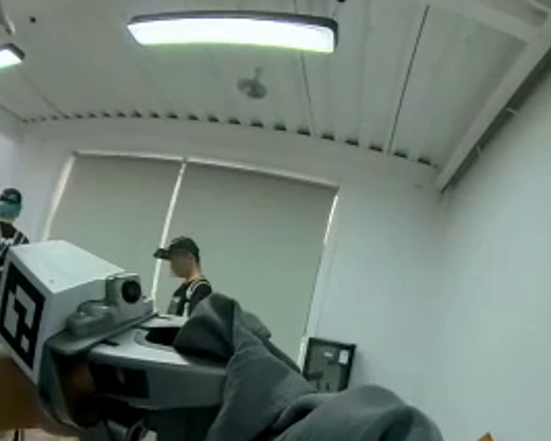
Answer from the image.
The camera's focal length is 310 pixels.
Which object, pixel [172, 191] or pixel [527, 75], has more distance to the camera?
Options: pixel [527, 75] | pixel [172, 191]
pixel [172, 191]
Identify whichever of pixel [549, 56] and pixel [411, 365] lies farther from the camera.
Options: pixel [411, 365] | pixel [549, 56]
pixel [411, 365]
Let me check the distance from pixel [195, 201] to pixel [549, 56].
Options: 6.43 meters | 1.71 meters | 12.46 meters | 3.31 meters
3.31 meters
